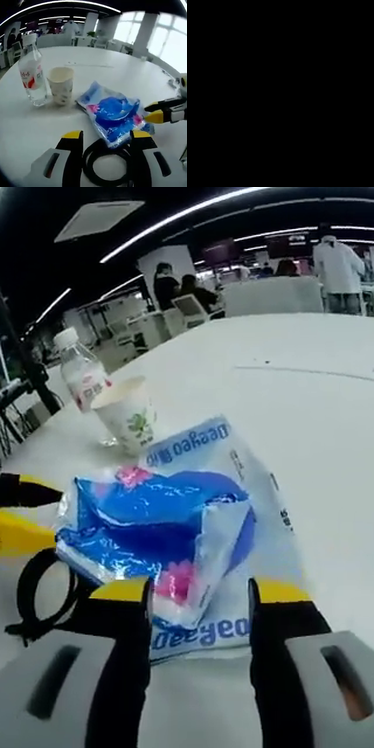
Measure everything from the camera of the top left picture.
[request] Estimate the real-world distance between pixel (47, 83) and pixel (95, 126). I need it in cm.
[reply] 23.4 centimeters
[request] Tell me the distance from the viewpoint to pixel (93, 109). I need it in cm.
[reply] 17.8 centimeters
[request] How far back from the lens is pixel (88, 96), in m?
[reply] 0.228 meters
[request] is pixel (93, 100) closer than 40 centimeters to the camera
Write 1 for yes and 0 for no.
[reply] 1
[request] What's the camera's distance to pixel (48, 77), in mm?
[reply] 162 millimeters
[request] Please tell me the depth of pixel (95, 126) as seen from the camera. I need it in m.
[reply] 0.134 meters
